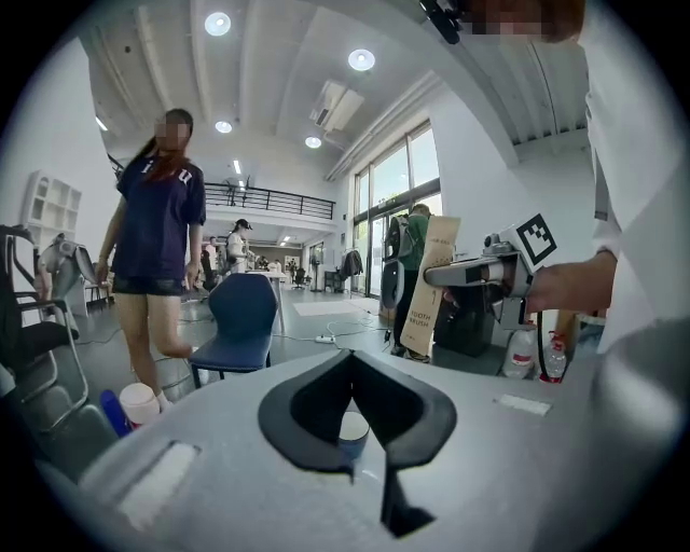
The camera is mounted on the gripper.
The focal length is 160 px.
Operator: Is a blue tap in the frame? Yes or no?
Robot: No.
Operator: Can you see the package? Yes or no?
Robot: Yes.
